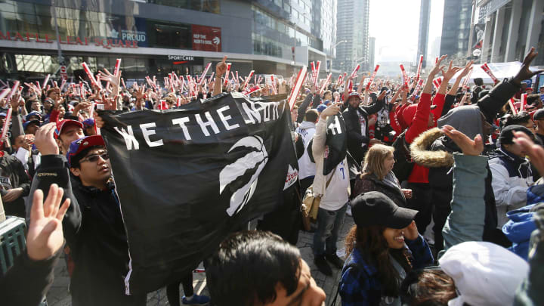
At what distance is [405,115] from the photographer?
220 inches

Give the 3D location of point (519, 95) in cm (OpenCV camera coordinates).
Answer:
(796, -185, 938)

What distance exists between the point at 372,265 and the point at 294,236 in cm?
167

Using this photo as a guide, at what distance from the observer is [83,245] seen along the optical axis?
214 cm

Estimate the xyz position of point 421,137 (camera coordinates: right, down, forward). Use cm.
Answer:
(160, -17, 311)

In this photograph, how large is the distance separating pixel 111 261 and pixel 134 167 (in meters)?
0.77

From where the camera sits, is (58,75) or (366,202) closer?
(366,202)

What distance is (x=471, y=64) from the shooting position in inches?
171

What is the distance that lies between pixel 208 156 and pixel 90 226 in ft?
3.35

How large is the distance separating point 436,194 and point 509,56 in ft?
134

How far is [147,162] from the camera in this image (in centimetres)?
221

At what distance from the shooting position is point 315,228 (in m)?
4.95

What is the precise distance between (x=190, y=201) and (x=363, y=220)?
4.33 feet

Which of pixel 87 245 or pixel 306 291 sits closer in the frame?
pixel 306 291

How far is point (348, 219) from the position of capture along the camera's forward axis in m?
5.30

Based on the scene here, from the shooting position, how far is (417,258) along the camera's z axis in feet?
6.97

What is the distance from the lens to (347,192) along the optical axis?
3781 mm

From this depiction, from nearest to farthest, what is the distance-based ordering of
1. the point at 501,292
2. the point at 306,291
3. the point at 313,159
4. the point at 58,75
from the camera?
the point at 501,292 → the point at 306,291 → the point at 313,159 → the point at 58,75

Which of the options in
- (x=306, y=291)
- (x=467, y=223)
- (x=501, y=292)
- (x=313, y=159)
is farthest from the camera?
(x=313, y=159)

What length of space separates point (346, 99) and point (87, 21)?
36.0 metres

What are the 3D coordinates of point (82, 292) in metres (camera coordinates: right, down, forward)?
(-1.40, 1.03, 2.16)

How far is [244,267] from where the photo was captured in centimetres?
126

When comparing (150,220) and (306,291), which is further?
(150,220)
